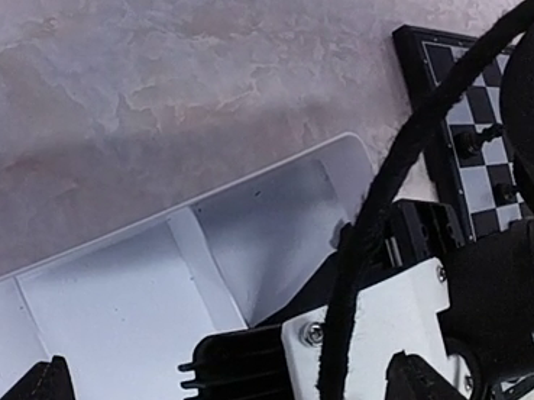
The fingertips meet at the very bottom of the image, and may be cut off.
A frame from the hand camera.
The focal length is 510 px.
- Before grasping the black-and-grey checkered board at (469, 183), should you move the gripper right? Write 1 for yes and 0 for no.
- 1
- How far does the black-and-grey checkered board lie from the point of view of this shot? Use inches.
- 12.7 inches
